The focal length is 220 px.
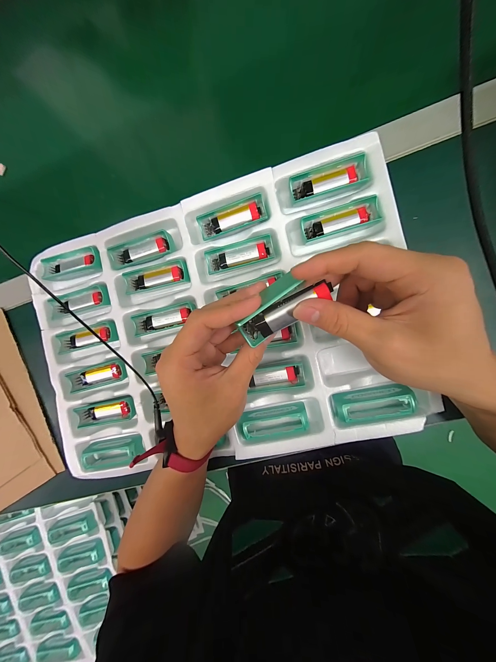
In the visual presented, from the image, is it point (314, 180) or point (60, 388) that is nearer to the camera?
point (314, 180)

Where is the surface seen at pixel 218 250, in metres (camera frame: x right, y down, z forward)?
(-0.035, -0.095, 0.262)

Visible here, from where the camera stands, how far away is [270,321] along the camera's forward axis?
15.8 centimetres

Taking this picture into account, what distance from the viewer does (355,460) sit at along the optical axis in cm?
30.5

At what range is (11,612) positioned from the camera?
1.295 feet

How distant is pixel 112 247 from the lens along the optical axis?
11.06 inches

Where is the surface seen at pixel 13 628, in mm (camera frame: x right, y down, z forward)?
(-407, 515, 387)

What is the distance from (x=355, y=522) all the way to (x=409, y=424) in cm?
11.5

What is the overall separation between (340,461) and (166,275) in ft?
1.126

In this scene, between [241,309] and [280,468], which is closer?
[241,309]

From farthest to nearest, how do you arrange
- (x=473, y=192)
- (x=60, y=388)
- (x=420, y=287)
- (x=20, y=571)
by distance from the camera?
(x=20, y=571)
(x=60, y=388)
(x=473, y=192)
(x=420, y=287)

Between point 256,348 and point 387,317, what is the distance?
0.090 m

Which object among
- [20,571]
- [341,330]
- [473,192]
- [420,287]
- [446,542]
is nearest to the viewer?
[420,287]

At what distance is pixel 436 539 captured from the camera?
19.5 centimetres

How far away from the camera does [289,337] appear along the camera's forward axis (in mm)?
256

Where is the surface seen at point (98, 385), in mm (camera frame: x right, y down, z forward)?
(-202, 73, 302)

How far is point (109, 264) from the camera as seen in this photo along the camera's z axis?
0.943 feet

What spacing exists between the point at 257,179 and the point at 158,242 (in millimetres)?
138

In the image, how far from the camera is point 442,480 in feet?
0.893

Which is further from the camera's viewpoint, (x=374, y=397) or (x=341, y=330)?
(x=374, y=397)

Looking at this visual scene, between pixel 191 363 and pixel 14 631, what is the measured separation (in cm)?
66.0

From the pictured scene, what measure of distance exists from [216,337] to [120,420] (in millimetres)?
203

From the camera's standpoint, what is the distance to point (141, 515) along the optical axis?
24.2cm
